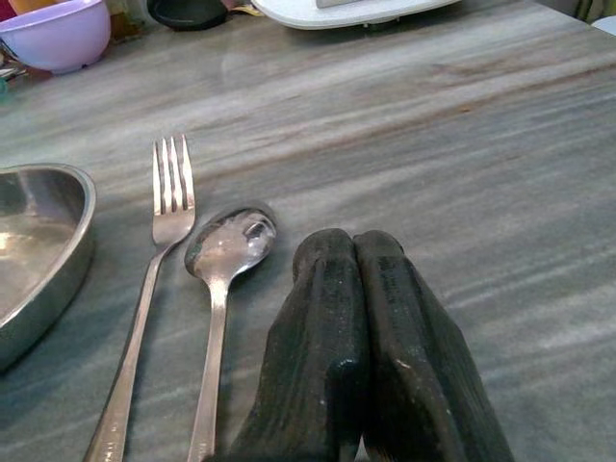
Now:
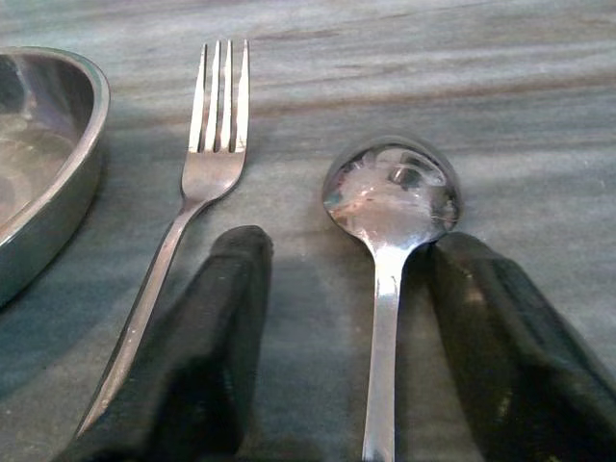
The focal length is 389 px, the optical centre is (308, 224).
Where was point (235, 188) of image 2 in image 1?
[191, 232]
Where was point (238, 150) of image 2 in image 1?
[189, 208]
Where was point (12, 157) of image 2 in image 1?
[15, 247]
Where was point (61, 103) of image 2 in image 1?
[54, 199]
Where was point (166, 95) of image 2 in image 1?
[129, 182]
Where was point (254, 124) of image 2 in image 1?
[199, 189]
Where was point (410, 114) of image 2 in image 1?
[305, 163]
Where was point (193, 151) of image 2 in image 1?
[158, 214]
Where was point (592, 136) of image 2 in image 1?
[417, 155]
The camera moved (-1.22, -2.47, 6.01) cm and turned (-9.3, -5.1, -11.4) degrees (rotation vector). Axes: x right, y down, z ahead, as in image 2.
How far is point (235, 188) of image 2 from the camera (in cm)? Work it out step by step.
Same point in image 1: (191, 232)
Lens distortion: small
Corrected for the turn = (191, 232) rotated by (9.3, 5.1, 11.4) degrees = (233, 150)
Shift in y = 150 - 188 = -38 px
Pixels from centre = 150 - 224 = -74 px
Depth = (focal length * move down - pixels from centre * move ahead) / shift = (389 * (-2.47) - (-74) * 6.01) / (-38) = (-960.83 - (-444.74)) / (-38) = -516.09 / (-38) = 13.6 cm
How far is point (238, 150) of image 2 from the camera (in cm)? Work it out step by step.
Same point in image 1: (189, 208)
Lens distortion: small
Corrected for the turn = (189, 208) rotated by (9.3, 5.1, 11.4) degrees = (235, 125)
Shift in y = 125 - 150 = -25 px
Pixels from centre = 125 - 224 = -99 px
Depth = (focal length * move down - pixels from centre * move ahead) / shift = (389 * (-2.47) - (-99) * 6.01) / (-25) = (-960.83 - (-594.99)) / (-25) = -365.84 / (-25) = 14.6 cm
